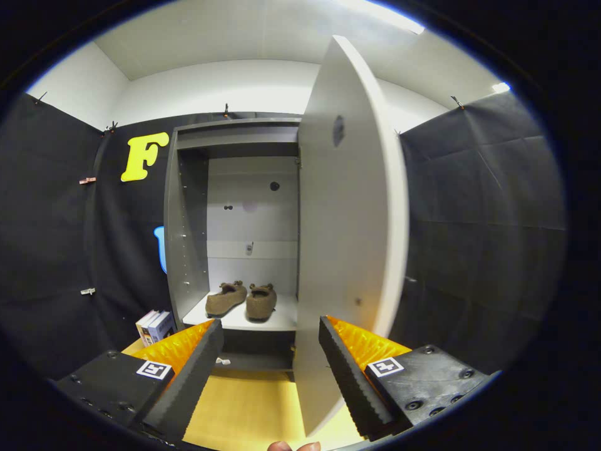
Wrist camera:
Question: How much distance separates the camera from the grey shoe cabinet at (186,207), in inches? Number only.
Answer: 22.1

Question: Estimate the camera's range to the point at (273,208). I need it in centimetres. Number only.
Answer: 75.3

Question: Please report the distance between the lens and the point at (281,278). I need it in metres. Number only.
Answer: 0.749

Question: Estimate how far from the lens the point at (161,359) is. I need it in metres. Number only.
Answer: 0.066

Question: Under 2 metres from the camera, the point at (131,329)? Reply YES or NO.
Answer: YES

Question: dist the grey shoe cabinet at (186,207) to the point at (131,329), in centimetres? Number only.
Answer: 86.3

